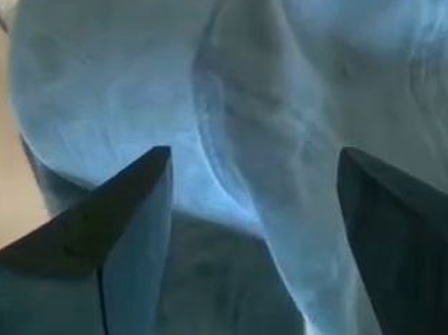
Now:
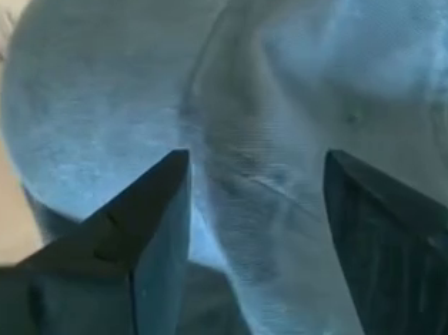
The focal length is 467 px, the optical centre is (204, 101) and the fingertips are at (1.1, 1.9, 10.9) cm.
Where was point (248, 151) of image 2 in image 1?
[273, 90]
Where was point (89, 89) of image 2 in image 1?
[102, 45]
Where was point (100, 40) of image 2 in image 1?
[108, 0]
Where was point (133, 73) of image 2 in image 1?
[148, 26]
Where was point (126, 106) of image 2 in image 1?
[139, 60]
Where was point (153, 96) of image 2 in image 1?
[165, 50]
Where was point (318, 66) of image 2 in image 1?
[324, 19]
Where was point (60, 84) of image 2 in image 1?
[73, 42]
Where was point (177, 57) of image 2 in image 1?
[192, 11]
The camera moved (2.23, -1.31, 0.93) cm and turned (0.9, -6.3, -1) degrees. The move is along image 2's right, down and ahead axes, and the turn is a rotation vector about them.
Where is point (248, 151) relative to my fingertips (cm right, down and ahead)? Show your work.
Match in image 1: (273, 90)
Lens distortion: small
Without the rotation = (273, 90) rotated by (-0.9, 6.3, 1) degrees = (327, 99)
Disparity in x = 327 - 248 = 79 px
Pixels from centre = 327 - 204 = 123 px
Depth = (focal length · move right - pixels from centre · move ahead) / disparity = (467 · 2.23 - 123 · 0.93) / 79 = (1041.41 - 114.39) / 79 = 927.02 / 79 = 11.7 cm
Right of the camera = (x - centre x) · depth / focal length = (248 - 204) · 11.7 / 467 = 1.1 cm
Down from the camera = (y - centre y) · depth / focal length = (151 - 101) · 11.7 / 467 = 1.3 cm
Offset = (right, down, depth) - fingertips = (1.1, 1.3, 11.7) - (1.1, 1.9, 10.9) = (0.0, -0.6, 0.8) cm
Would closing now pinch that exact spot? maybe
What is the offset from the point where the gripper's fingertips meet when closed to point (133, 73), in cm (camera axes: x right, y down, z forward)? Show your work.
Match in image 1: (148, 26)
Lens distortion: small
Without the rotation = (148, 26) rotated by (-0.9, 6.3, 1) degrees = (201, 33)
Disparity in x = 201 - 133 = 68 px
Pixels from centre = 201 - 204 = -3 px
Depth = (focal length · move right - pixels from centre · move ahead) / disparity = (467 · 2.23 - (-3) · 0.93) / 68 = (1041.41 - (-2.79)) / 68 = 1044.2 / 68 = 15.4 cm
Right of the camera = (x - centre x) · depth / focal length = (133 - 204) · 15.4 / 467 = -2.3 cm
Down from the camera = (y - centre y) · depth / focal length = (73 - 101) · 15.4 / 467 = -0.9 cm
Offset = (right, down, depth) - fingertips = (-2.3, -0.9, 15.4) - (1.1, 1.9, 10.9) = (-3.4, -2.8, 4.5) cm
Would closing now pinch that exact spot? no
